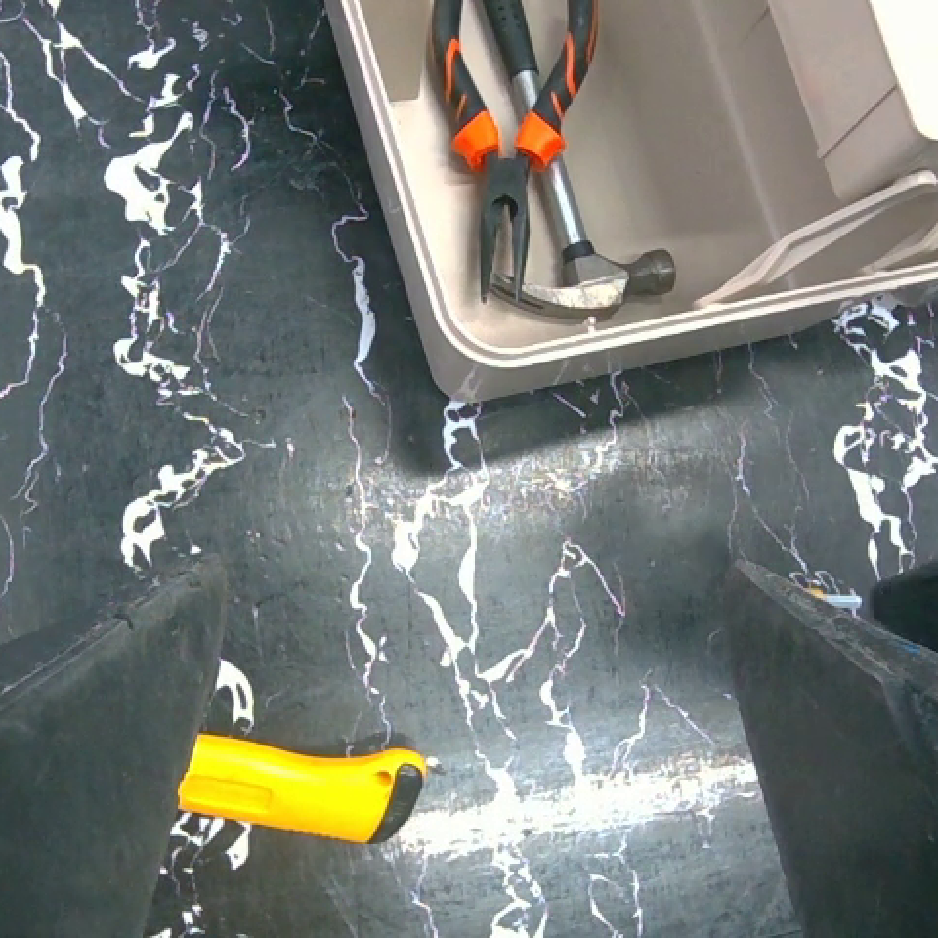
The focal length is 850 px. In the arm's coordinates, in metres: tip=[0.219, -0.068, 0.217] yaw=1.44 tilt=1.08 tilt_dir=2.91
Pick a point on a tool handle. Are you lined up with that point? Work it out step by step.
Tool handle: pixel (542, 141)
Going straight down, the gripper lands at: (381, 616)
Offset right in the image ≈ 0.059 m
Offset up in the image ≈ 0.199 m
Image right, in the arm's axes = (cos(yaw), sin(yaw)) = (cos(1.44), sin(1.44)) = (0.130, 0.991)
Image up, in the arm's axes = (-sin(yaw), cos(yaw)) = (-0.991, 0.130)
Move = offset right · image right + offset up · image up = 0.059 · (0.130, 0.991) + 0.199 · (-0.991, 0.130) = (-0.190, 0.084) m
New position = tip + move = (0.219, -0.068) + (-0.190, 0.084) = (0.029, 0.016) m
Length of the move = √((-0.190)² + 0.084²) = 0.208 m
Lined up (within 0.02 m)? 0.208 ≥ 0.02, so no
